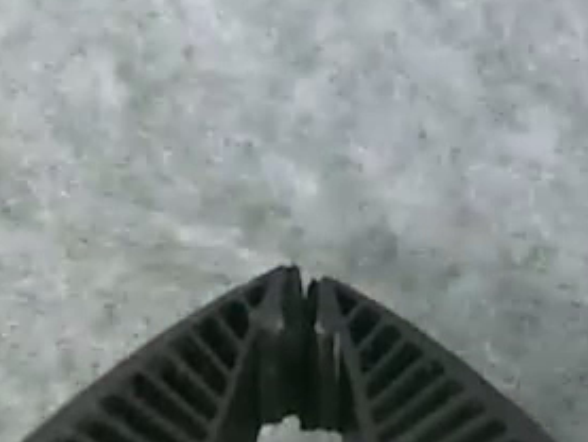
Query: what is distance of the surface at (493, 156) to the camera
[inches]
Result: Maybe 5.5 inches.
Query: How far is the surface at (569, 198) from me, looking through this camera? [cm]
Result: Looks like 13.9 centimeters.
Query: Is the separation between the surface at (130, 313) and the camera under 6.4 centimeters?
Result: Nope
